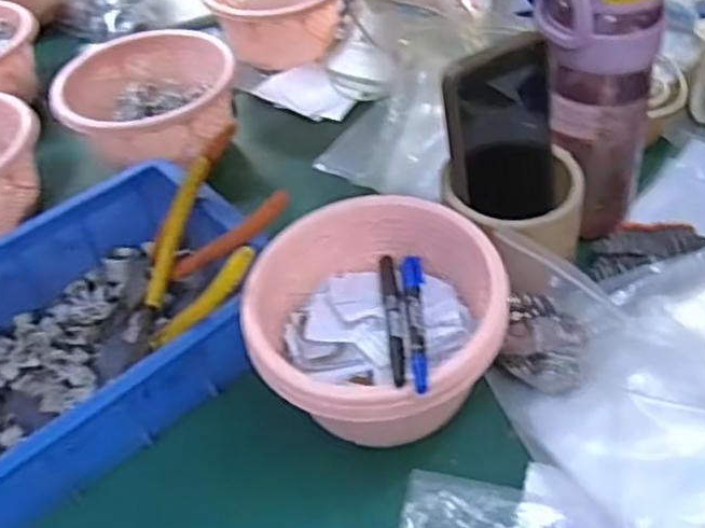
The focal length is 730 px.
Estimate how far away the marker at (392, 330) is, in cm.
43.3
